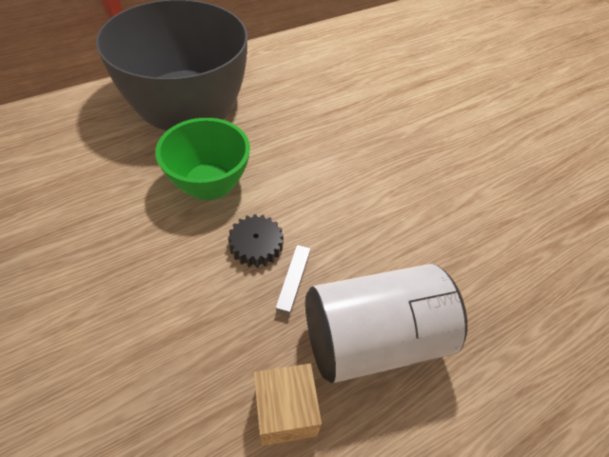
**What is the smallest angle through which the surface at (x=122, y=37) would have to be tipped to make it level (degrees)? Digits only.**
82

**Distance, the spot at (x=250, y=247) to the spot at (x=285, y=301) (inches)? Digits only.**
2.5

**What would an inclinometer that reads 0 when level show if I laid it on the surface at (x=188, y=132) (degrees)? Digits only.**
76

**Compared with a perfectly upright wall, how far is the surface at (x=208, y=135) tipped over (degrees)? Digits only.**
19

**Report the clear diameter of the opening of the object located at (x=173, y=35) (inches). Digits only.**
6.3

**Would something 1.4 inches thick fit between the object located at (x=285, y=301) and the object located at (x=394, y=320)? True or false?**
false

